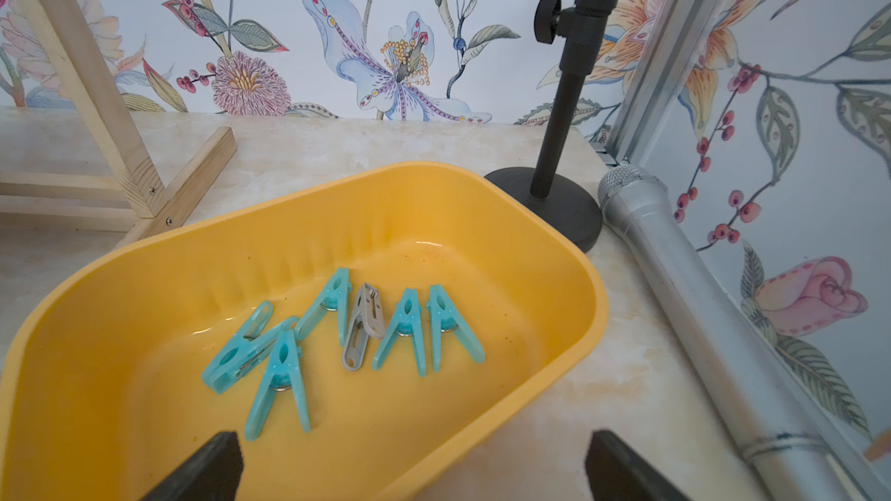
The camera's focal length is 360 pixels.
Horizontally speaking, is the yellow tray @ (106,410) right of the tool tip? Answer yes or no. no
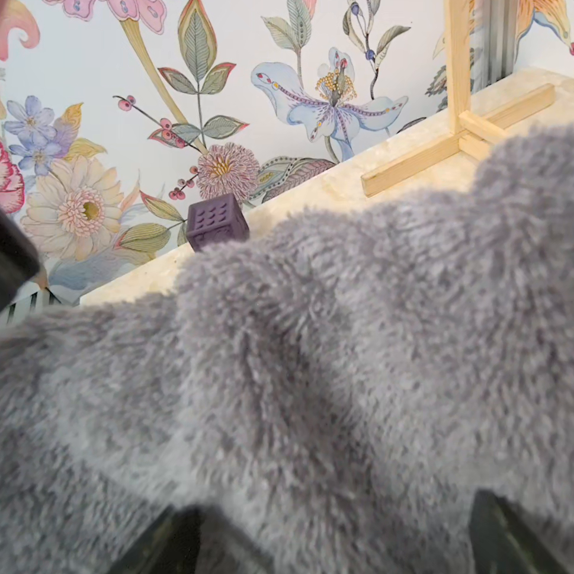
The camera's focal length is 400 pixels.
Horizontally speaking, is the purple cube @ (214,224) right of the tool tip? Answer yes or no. no
